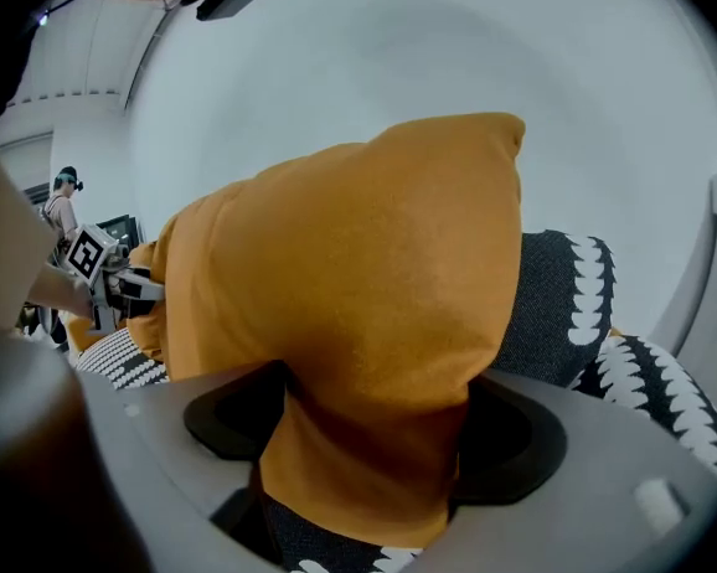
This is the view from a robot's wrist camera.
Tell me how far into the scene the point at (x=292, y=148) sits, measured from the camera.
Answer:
30.9 cm
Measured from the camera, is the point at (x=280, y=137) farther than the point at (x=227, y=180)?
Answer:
no
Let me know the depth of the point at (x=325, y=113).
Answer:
25.8 cm
